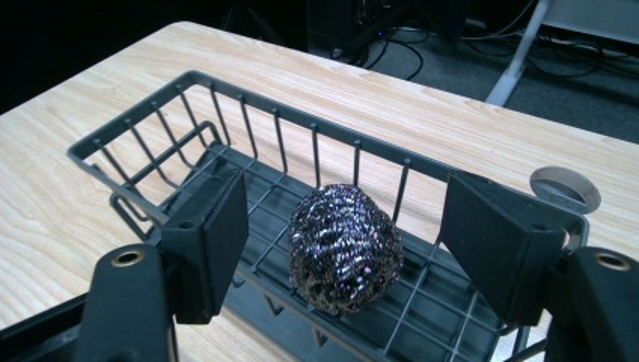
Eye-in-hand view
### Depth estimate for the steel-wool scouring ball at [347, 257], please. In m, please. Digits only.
0.133

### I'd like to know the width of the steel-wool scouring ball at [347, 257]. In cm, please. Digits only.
4.9

